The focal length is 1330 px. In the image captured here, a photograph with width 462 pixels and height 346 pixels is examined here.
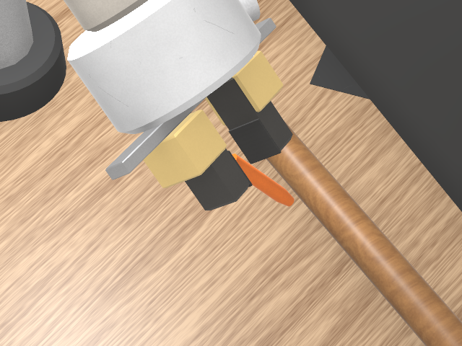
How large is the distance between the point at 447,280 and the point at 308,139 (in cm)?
13.8

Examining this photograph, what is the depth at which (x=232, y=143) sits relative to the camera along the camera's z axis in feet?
2.878

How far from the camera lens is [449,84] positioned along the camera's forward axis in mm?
785

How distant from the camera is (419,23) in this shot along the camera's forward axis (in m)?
0.788

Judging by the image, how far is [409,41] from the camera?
810 mm

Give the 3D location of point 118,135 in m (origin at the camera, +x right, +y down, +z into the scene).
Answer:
(-0.075, -0.025, 0.883)

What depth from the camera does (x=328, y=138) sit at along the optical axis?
0.878 metres

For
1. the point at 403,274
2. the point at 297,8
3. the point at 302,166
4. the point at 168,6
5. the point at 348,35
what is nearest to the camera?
the point at 168,6

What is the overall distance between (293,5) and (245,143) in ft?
1.119

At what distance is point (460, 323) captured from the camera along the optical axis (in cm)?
76.5

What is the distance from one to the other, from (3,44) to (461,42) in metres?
0.297

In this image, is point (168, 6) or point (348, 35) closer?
point (168, 6)

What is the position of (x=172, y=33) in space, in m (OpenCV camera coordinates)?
(-0.025, -0.059, 0.564)

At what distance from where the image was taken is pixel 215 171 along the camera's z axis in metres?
0.591

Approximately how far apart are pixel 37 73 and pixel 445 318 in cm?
31.1

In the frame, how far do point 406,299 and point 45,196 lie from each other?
0.242m

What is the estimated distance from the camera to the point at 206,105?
89.7 centimetres

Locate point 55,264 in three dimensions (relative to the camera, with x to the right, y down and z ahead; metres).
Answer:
(-0.108, 0.056, 0.821)

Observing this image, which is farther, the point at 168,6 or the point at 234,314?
the point at 234,314

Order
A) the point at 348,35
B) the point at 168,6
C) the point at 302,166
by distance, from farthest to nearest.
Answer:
the point at 348,35
the point at 302,166
the point at 168,6

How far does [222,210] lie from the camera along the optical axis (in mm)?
844

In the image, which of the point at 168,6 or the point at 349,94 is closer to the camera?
the point at 168,6

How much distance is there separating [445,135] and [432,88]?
3.1 centimetres
